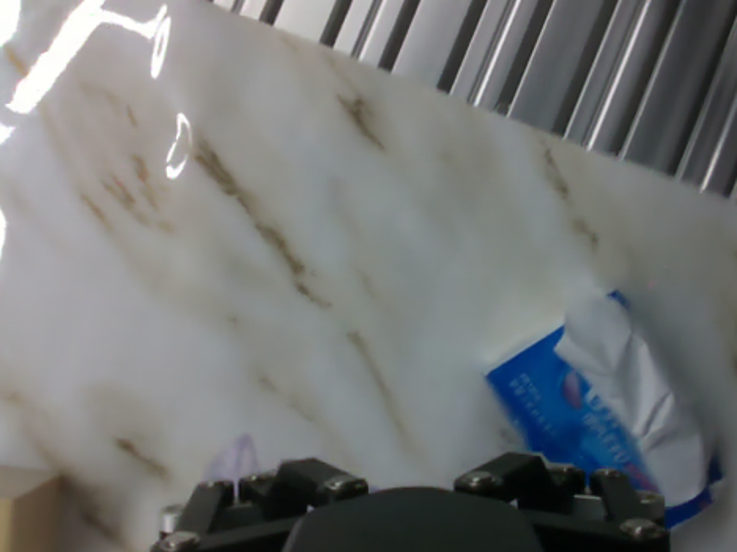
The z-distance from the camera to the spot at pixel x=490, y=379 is 16.1 in.
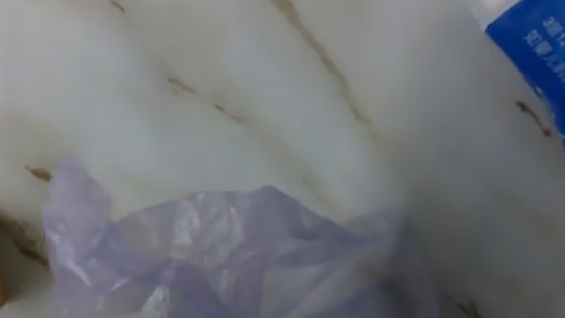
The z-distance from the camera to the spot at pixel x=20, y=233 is 14.5 in.
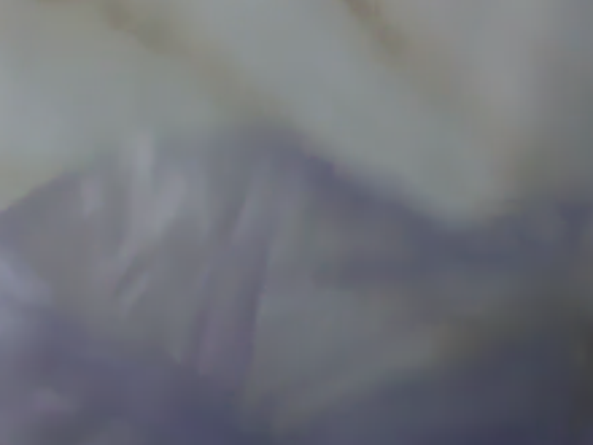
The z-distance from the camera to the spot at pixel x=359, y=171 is 11.5 in.
